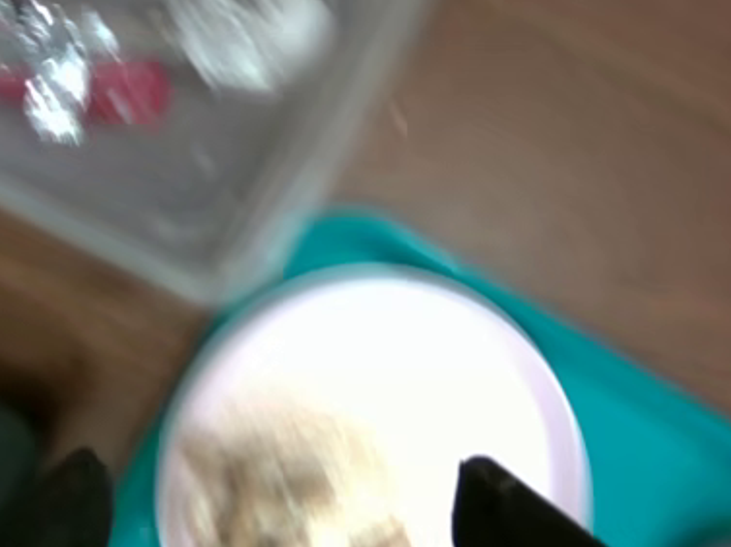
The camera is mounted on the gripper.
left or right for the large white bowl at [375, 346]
right
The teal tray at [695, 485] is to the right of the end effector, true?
yes
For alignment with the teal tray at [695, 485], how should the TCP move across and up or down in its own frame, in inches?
right 7.9 inches, then down 6.4 inches
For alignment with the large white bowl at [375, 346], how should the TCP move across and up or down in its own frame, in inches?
right 1.6 inches, then down 3.5 inches
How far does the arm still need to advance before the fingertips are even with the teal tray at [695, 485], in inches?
~6.1 inches
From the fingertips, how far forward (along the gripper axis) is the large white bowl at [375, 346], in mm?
~169 millimetres
